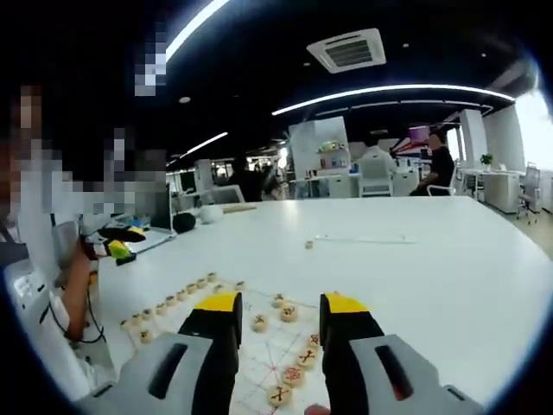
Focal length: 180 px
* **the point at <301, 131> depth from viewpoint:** 5.01 m
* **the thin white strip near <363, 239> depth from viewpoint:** 0.47 m
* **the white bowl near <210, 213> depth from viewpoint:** 0.96 m
